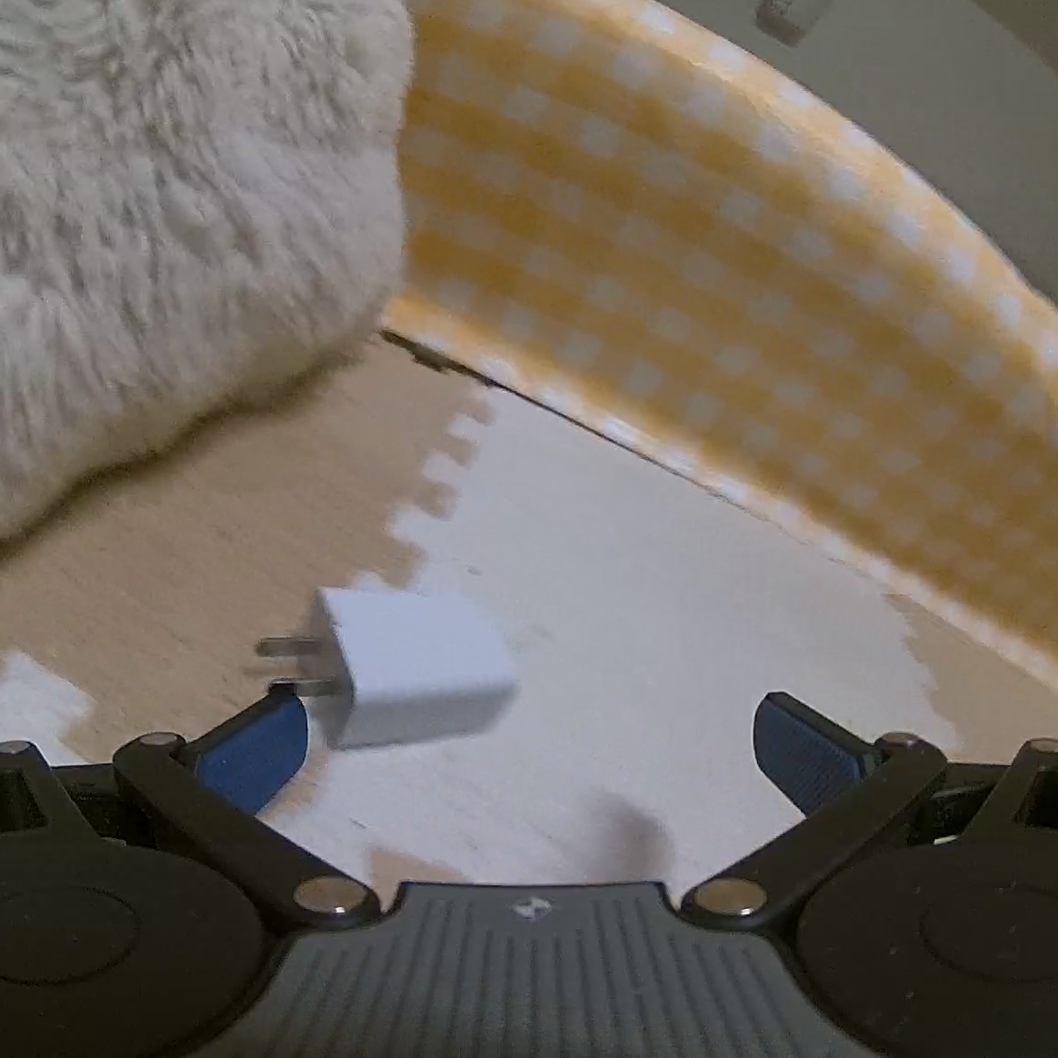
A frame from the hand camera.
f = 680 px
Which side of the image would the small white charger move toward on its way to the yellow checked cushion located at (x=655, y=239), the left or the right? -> right
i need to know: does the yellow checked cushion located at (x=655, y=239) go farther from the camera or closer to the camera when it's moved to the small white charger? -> closer
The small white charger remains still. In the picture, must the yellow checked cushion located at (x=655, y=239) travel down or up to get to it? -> down
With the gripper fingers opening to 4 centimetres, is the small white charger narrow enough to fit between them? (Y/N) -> N
